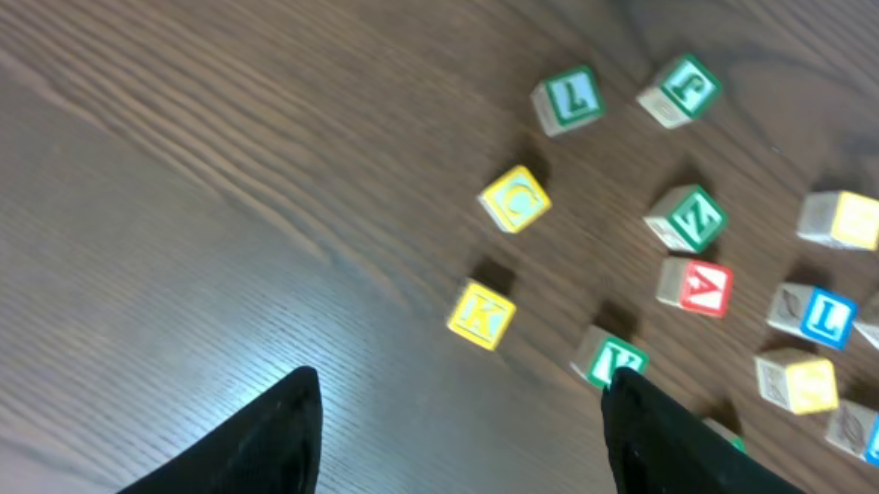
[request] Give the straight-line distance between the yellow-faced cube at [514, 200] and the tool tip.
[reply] ~200mm
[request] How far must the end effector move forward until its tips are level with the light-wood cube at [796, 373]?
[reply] ~156mm
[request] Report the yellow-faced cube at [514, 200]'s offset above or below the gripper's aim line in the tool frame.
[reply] down: 42mm
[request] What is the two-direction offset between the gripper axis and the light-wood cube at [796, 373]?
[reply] right: 207mm, down: 142mm
